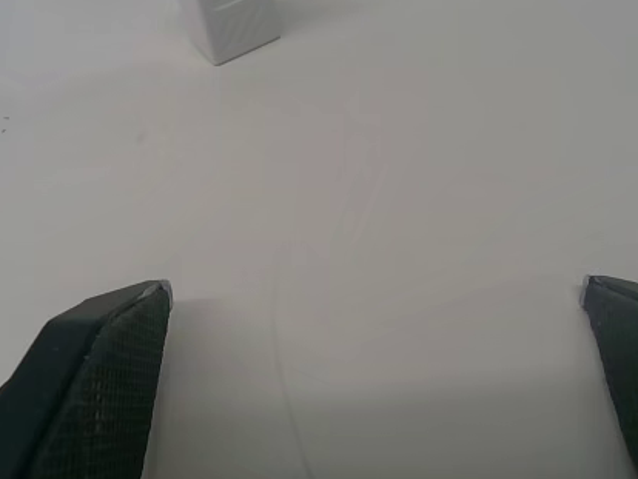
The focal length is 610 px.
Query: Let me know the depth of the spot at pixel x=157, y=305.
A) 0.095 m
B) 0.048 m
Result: A
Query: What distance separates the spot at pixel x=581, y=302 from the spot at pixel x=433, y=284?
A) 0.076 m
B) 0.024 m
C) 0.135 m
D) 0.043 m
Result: B
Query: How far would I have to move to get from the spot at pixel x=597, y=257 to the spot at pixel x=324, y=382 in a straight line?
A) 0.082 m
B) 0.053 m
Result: B
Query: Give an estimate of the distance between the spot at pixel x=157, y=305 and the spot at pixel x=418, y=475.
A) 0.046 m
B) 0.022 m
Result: A
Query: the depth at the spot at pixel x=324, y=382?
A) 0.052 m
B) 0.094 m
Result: B
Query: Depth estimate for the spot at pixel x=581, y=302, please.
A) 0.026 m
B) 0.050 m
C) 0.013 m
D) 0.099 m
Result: D
